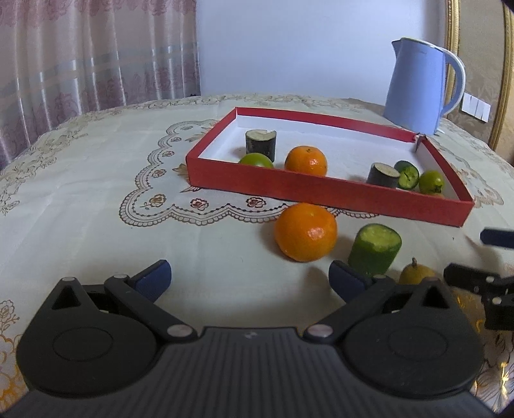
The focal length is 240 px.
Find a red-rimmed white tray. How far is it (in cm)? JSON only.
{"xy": [350, 144], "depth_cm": 33.3}
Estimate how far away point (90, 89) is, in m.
0.673
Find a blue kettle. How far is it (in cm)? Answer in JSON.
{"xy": [414, 103], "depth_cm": 42.7}
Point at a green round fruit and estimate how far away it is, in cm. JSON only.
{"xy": [254, 159], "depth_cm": 22.4}
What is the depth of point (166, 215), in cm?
20.6
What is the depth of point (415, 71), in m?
0.390
